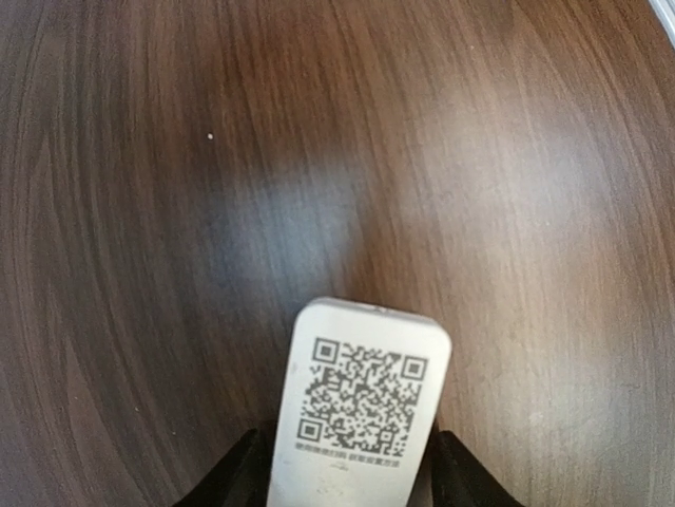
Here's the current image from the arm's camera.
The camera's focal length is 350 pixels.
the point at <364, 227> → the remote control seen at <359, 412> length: 0.048 m
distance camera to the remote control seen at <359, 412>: 0.076 m
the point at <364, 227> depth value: 0.096 m
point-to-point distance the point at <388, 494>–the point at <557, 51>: 0.147 m
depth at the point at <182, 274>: 0.099 m
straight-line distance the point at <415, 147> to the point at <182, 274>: 0.077 m
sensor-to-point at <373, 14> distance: 0.097 m
